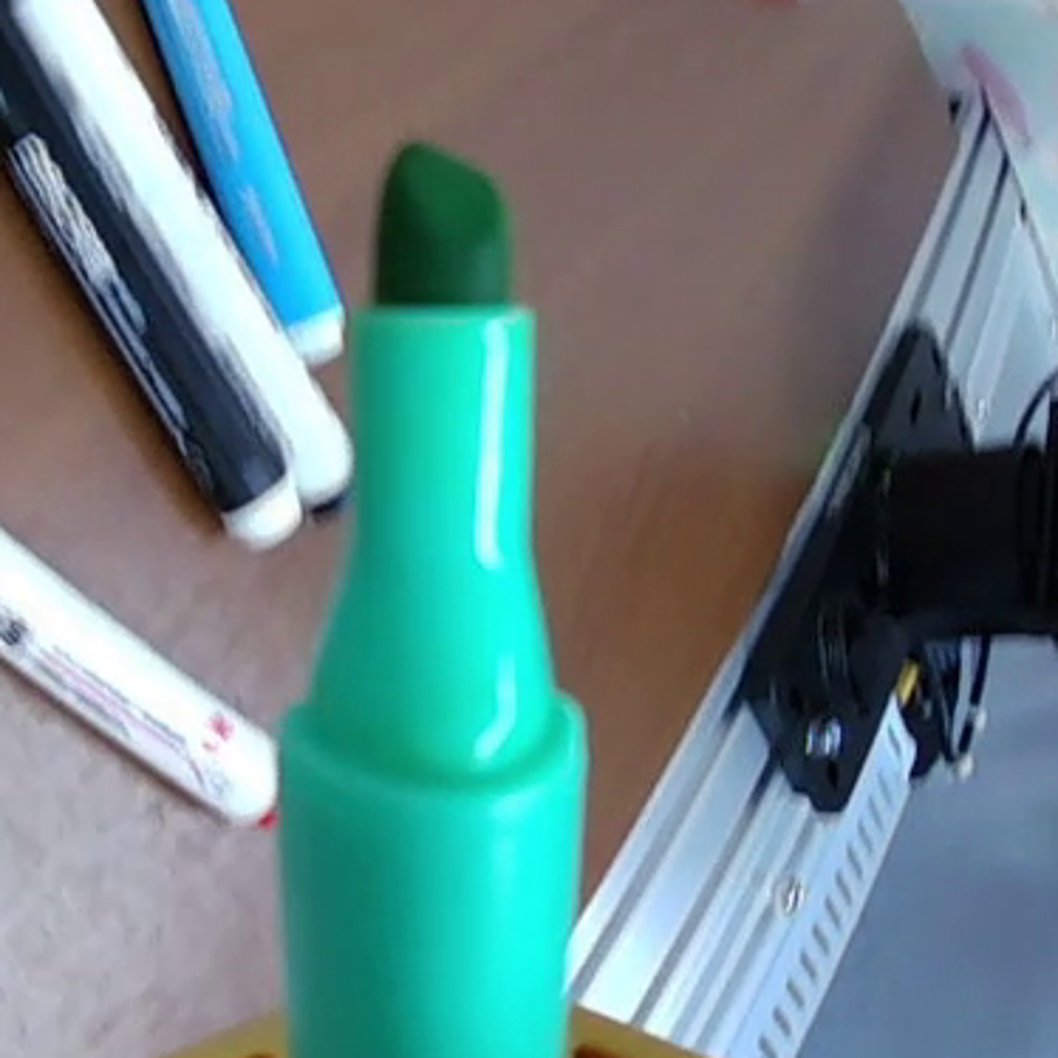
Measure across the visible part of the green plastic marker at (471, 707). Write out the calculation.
True span ≈ 1.2 cm
Opposite edges: (301, 707), (575, 707)
Span in pixels = 575 − 301 = 274 px
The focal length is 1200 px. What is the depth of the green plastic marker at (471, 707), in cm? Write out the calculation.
Distance from the camera = focal length × true span ÷ span in pixels = 1200 × 1.2 ÷ 274 = 5.3 cm
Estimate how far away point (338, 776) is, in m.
0.049
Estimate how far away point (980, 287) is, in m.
0.515
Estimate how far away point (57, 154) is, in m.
0.190
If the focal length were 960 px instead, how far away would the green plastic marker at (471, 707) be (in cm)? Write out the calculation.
Distance from the camera = focal length × true span ÷ span in pixels = 960 × 1.2 ÷ 274 = 4.2 cm
